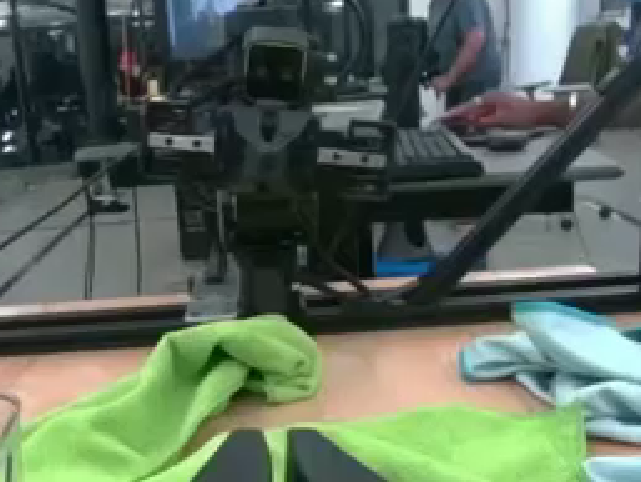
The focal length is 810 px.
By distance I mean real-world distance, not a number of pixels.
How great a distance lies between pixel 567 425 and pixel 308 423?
0.169m

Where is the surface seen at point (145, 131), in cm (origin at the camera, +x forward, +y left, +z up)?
(58.7, 12.8, 7.9)

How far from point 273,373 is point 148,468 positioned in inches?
5.73

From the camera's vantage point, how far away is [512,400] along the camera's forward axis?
1.970 ft

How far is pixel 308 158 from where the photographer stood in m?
0.583

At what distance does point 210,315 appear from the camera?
75.5 centimetres

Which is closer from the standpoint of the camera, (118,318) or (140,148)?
(140,148)

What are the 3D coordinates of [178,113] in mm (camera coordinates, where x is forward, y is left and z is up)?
(600, 106, 93)

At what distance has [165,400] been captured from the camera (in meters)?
0.544

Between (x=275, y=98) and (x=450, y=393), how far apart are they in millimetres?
256

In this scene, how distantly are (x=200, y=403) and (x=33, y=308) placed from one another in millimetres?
359

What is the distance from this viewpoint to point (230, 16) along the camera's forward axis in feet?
2.197

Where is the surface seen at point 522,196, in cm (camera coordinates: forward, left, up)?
(76.3, -17.6, 3.8)

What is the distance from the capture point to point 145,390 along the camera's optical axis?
1.765 ft

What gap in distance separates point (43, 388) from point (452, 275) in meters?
0.387

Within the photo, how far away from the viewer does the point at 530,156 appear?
1.350 metres

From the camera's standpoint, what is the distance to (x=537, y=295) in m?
0.809

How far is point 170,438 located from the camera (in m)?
0.526

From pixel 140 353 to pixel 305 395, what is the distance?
0.626ft
